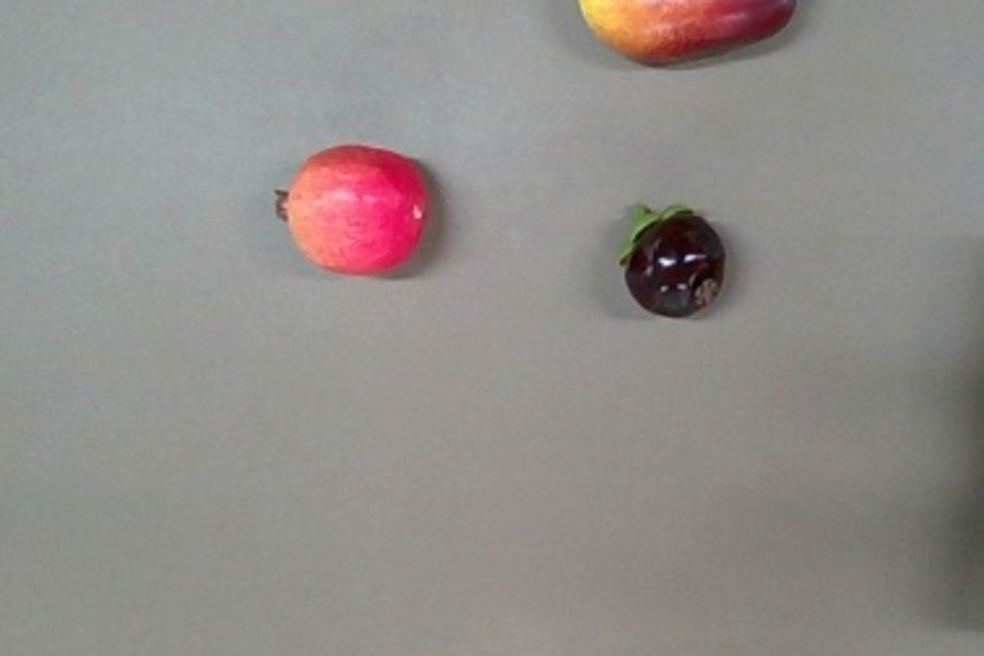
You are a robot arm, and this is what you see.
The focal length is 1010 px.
At a 0.029 m opening, is the small dark fruit @ (678,253) narrow enough for the gripper fingers? -> nope
Which way, right or left, should the small dark fruit @ (678,253) be shifted to be centred horizontally in the image? -> left
